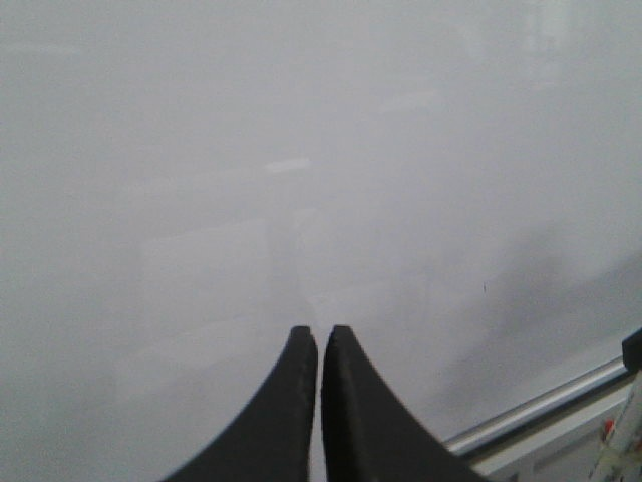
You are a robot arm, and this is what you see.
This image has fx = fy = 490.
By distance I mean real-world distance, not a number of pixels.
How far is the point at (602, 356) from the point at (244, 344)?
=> 36.0 cm.
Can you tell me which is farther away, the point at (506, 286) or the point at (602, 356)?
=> The point at (602, 356).
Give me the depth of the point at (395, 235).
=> 31.1 cm.
